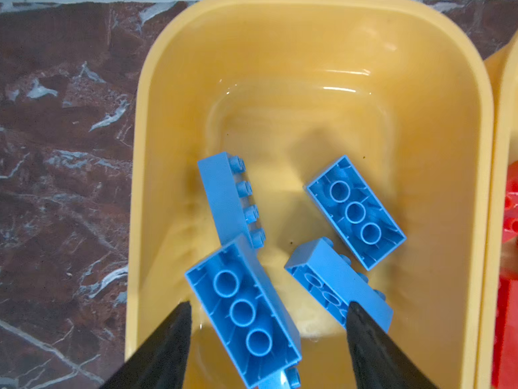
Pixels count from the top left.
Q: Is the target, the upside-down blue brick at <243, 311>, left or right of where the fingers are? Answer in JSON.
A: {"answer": "left"}
